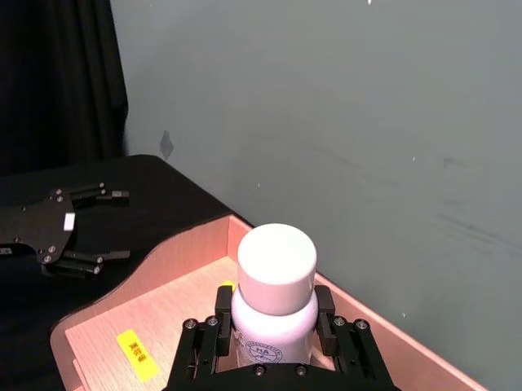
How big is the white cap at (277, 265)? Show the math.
Physical span ≈ 3.8 cm
Opposite edges: (277, 224), (277, 314)
Apparent span = 314 - 224 = 90 px
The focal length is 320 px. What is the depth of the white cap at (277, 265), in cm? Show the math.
Distance from the camera = focal length × physical span / apparent span = 320 × 3.8 / 90 = 13.5 cm
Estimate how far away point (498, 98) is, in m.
0.279
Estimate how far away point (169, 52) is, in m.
0.669
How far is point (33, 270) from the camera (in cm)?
43.7
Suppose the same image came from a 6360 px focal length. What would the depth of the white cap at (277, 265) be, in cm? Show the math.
Distance from the camera = focal length × physical span / apparent span = 6360 × 3.8 / 90 = 268.5 cm
